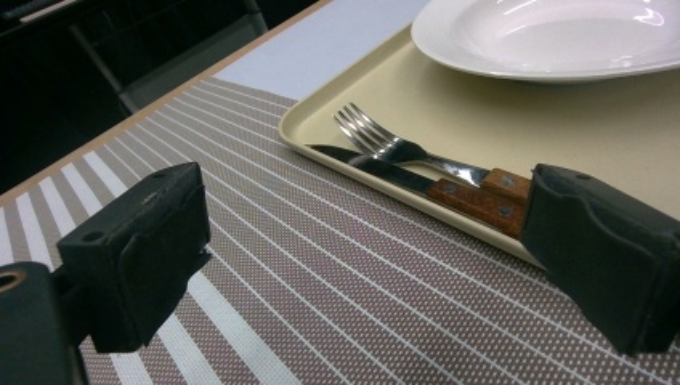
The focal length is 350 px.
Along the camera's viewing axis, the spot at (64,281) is 6.2 centimeters out.
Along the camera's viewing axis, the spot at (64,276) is 6.2 centimeters out.
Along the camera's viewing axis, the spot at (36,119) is 133.0 centimeters out.
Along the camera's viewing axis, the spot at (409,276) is 15.4 centimeters out.
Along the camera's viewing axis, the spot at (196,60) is 169.0 centimeters out.
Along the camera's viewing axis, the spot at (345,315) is 14.9 centimeters out.
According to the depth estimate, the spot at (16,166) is 134.7 centimeters from the camera.
